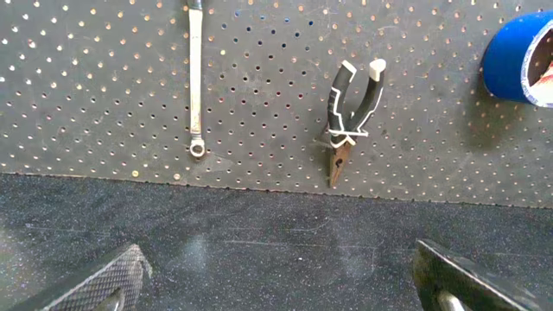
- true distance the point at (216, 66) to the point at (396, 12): 197 mm.
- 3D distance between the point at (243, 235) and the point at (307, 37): 224 mm.
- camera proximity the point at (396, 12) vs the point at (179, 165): The point at (396, 12).
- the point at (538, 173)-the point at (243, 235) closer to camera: The point at (243, 235).
